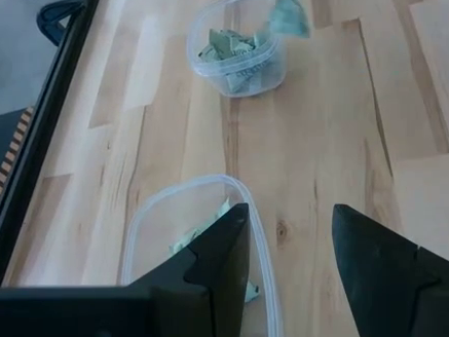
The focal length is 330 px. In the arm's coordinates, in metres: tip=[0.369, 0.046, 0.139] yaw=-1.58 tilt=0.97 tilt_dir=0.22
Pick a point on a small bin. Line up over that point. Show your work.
Small bin: at (236, 12)
Going straight down, the gripper lands at: (344, 296)
Gap right in the image ≈ -0.076 m
Gap up in the image ≈ 0.304 m
Image right, in the arm's axes = (cos(yaw), sin(yaw)) = (cos(-1.58), sin(-1.58)) = (-0.009, -1.000)
Image up, in the arm's axes = (-sin(yaw), cos(yaw)) = (1.000, -0.009)
Move = gap right · image right + gap up · image up = -0.076 · (-0.009, -1.000) + 0.304 · (1.000, -0.009) = (0.305, 0.073) m
Goal = tip + move = (0.369, 0.046) + (0.305, 0.073) = (0.674, 0.119) m
Distance to move = √(0.305² + 0.073²) = 0.314 m
Lined up already (within 0.02 m)? 0.314 ≥ 0.02, so no
